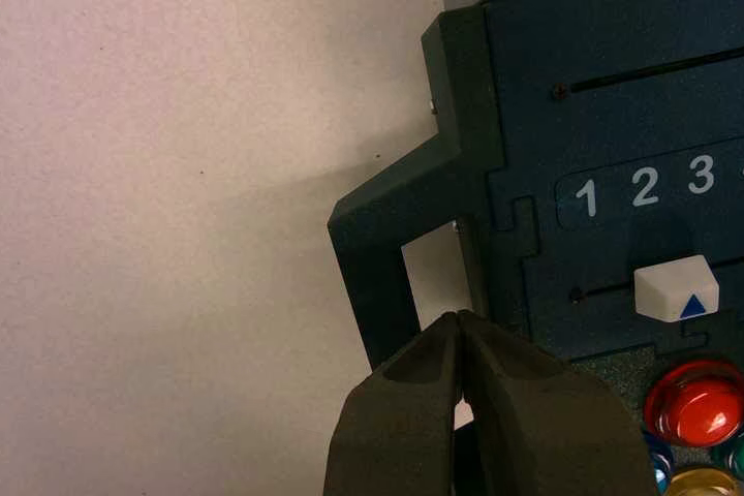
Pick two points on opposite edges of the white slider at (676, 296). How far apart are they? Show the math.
Real size ≈ 1.6 cm
Edge pixels: (668, 261), (682, 320)
Size in the image = sqrt((682 - 668)^2 + (320 - 261)^2) = 61 px
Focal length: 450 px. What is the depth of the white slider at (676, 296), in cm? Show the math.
Depth = focal length * real size / size in the image = 450 * 1.6 / 61 = 11.8 cm
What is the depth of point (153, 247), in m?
0.201
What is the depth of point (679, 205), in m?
0.117
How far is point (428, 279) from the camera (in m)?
0.216
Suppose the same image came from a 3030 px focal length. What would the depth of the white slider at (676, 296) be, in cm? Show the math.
Depth = focal length * real size / size in the image = 3030 * 1.6 / 61 = 79.5 cm
